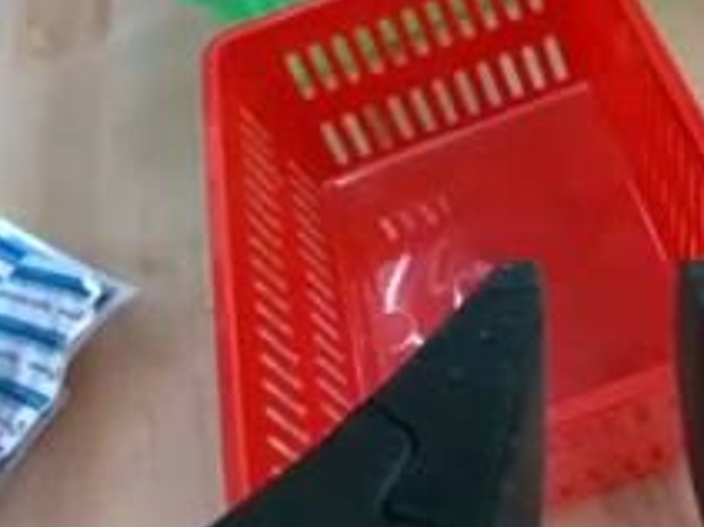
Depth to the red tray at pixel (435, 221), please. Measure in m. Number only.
0.311
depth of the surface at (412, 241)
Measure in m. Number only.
0.310
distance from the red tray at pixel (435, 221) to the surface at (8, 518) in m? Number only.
0.135
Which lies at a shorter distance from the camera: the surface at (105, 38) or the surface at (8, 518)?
surface at (8, 518)
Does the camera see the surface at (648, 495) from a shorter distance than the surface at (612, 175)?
yes
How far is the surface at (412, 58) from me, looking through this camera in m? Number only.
0.311
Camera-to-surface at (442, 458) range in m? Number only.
0.069
